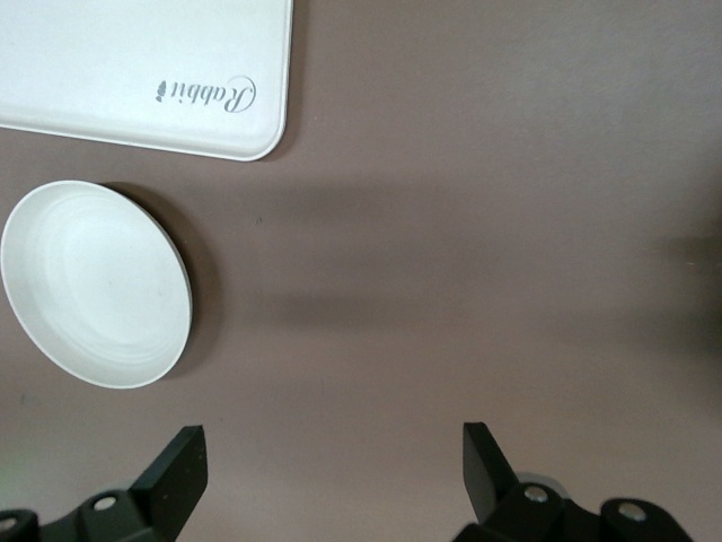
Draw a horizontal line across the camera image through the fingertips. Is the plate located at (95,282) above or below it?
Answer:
Above
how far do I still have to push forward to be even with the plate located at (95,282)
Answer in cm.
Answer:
24.9
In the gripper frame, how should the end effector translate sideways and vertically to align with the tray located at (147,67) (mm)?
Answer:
left by 152, up by 196
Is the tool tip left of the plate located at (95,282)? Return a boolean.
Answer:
False
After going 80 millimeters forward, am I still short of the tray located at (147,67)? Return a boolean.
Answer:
True
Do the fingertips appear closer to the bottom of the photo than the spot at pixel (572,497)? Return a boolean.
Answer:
False
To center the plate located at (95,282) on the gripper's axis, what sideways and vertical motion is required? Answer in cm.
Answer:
left by 23.9, up by 2.2
